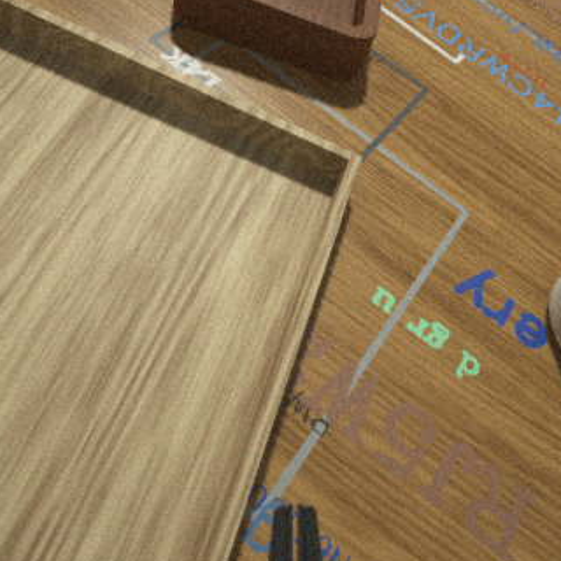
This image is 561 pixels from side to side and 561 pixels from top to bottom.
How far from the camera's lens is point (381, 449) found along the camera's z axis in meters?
0.15

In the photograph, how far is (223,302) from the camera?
16.3cm

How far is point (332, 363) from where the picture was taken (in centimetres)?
16.5

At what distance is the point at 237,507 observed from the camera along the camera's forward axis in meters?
0.12

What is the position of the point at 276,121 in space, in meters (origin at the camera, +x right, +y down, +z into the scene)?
(-0.001, -0.053, 0.189)

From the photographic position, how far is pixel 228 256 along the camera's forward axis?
171mm

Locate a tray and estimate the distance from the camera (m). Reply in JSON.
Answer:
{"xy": [46, 379], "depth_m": 0.139}

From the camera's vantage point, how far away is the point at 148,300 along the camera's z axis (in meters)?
0.16

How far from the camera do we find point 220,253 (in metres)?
0.17

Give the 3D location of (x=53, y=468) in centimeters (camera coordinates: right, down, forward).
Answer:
(-5.2, 4.4, 12.9)

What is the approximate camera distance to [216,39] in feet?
0.73
